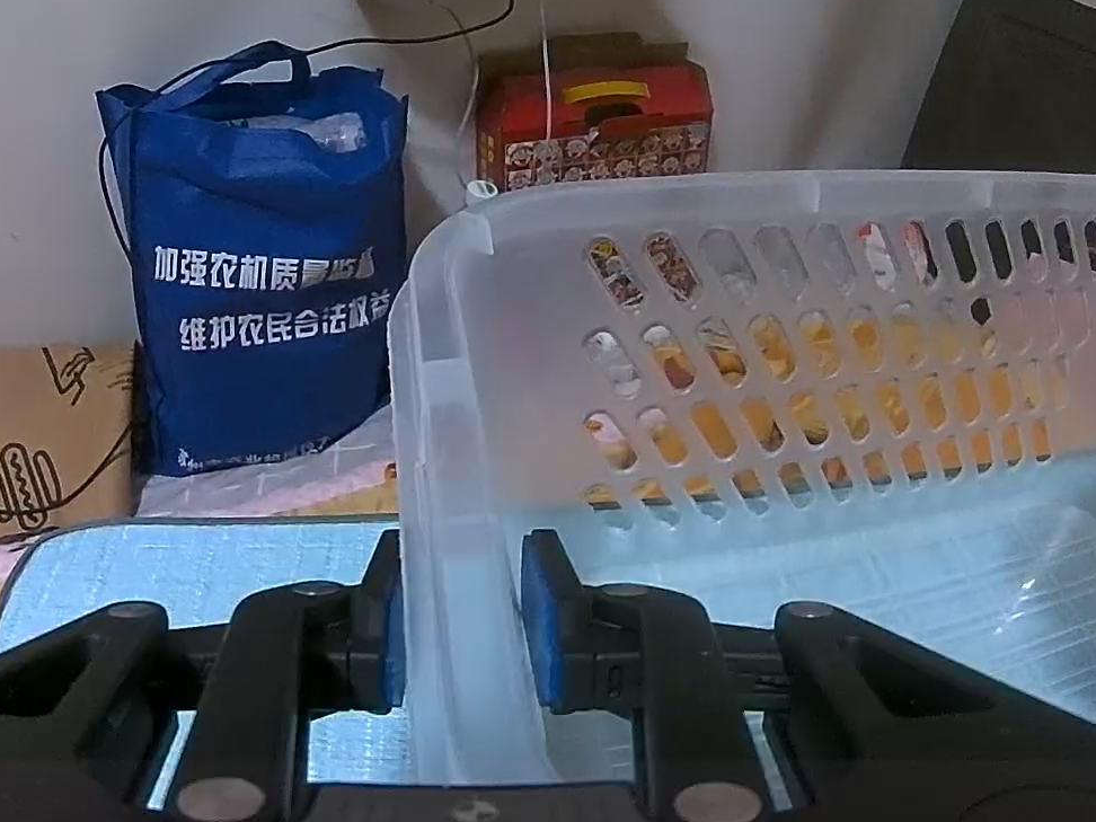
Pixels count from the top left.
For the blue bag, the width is 243 mm.
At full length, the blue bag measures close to 383 mm.
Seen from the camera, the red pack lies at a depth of 870 mm.
